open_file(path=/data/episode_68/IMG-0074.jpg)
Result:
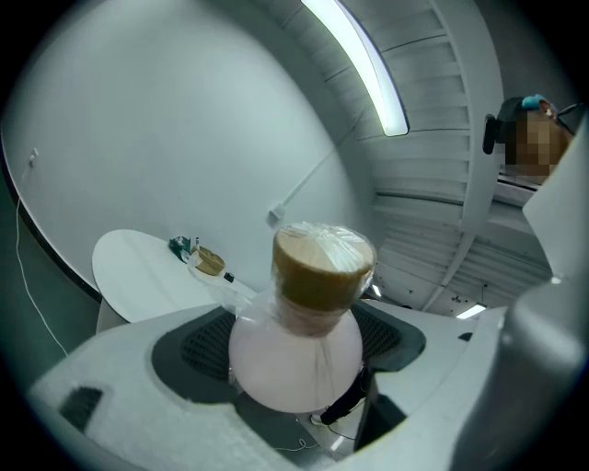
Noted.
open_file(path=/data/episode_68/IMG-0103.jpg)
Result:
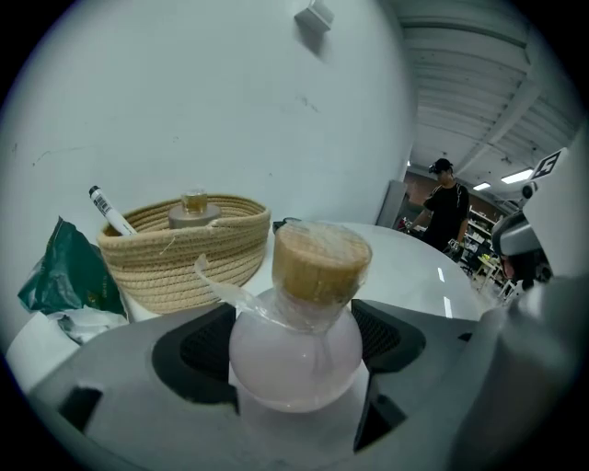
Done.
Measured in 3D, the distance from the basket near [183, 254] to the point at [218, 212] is 0.08 m.
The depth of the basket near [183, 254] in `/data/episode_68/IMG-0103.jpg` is 0.10 m.
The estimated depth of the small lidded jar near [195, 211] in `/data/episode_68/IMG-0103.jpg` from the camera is 0.14 m.
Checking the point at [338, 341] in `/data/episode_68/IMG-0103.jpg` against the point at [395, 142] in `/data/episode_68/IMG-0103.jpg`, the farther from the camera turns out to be the point at [395, 142] in `/data/episode_68/IMG-0103.jpg`.
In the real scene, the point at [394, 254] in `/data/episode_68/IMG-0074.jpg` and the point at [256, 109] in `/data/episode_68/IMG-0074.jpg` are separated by 3.25 m, point to point.
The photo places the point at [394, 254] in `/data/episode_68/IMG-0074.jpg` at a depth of 2.58 m.
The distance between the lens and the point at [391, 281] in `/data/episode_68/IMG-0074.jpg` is 3.58 m.
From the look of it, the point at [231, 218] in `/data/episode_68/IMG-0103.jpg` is 0.13 m from the camera.
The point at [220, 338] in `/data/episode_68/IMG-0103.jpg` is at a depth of 0.07 m.
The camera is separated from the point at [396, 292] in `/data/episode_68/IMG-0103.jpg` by 0.20 m.
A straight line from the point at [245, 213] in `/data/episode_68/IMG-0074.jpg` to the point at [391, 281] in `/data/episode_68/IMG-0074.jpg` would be 4.48 m long.
